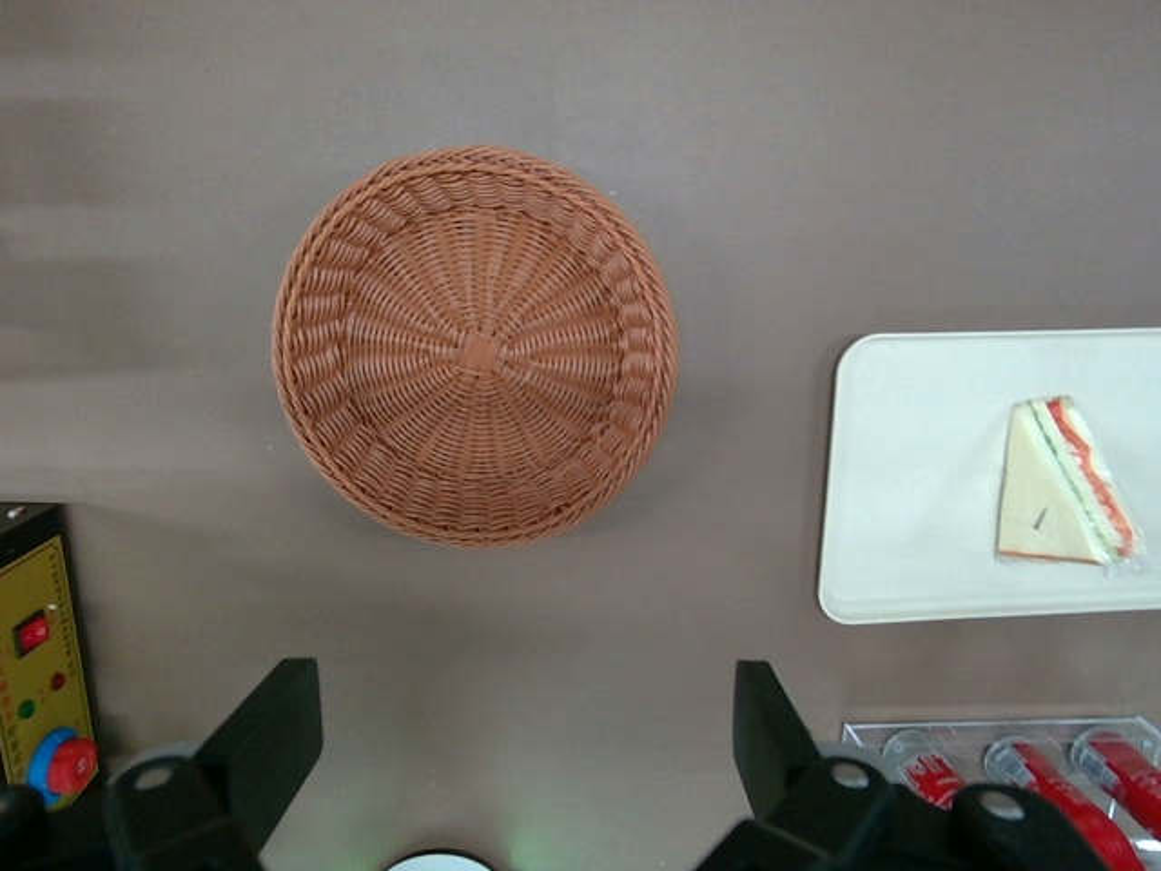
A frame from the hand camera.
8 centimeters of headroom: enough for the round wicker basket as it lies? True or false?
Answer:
True.
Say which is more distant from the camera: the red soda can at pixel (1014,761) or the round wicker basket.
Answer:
The red soda can.
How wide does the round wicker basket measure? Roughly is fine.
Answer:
Roughly 29 centimeters.
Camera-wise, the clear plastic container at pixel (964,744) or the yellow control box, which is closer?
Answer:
The yellow control box.
